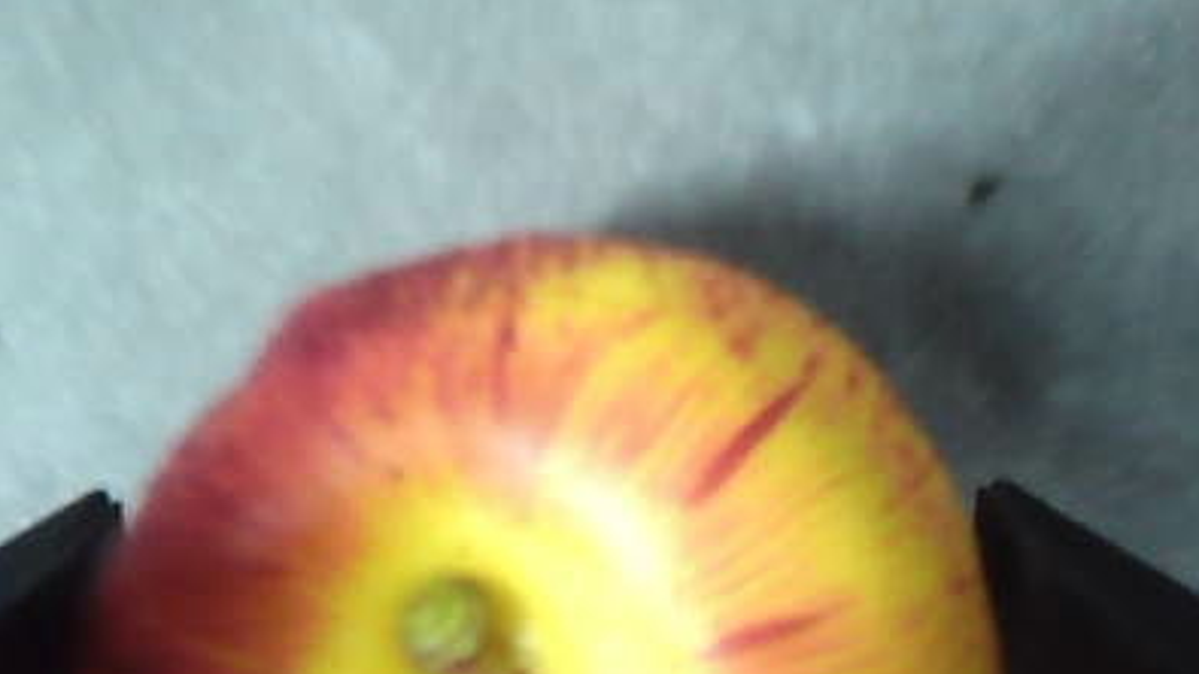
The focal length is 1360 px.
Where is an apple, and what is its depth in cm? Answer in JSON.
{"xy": [547, 602], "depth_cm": 9.0}
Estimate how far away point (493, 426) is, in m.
0.092
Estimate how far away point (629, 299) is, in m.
0.097
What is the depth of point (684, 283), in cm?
9.9
